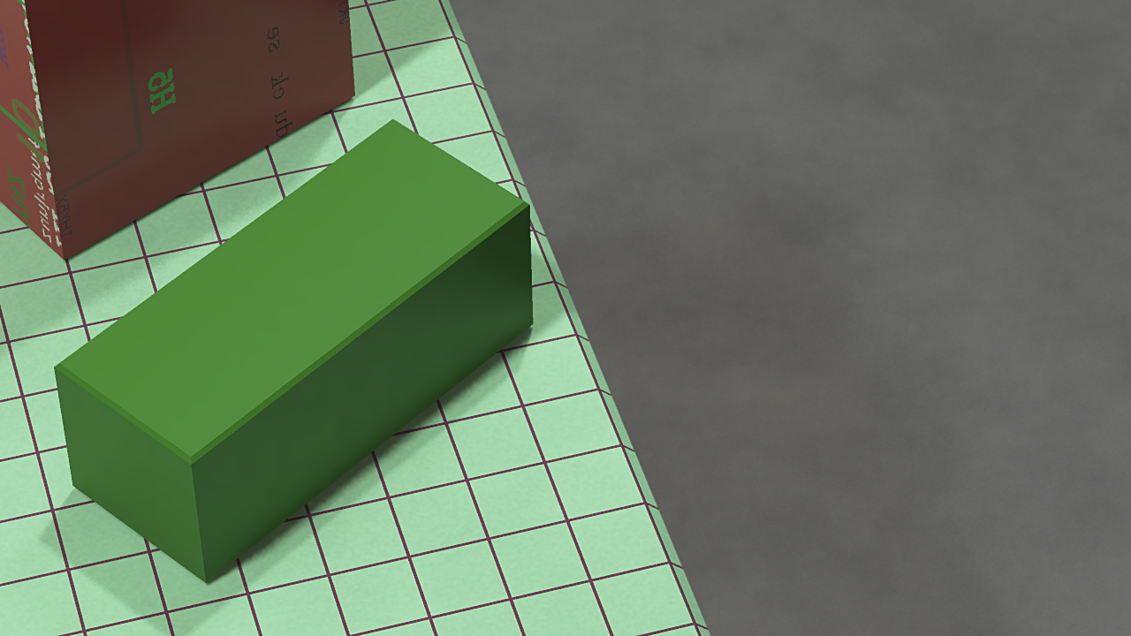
| distance the point at (296, 172) to the block at pixel (296, 348) | 72 millimeters |
| spatial distance the point at (500, 269) to the point at (384, 191) | 21 millimeters |
| camera-to-point at (384, 191) distance | 581 millimeters |
| sensor-to-block at pixel (296, 348) distance | 558 millimeters |
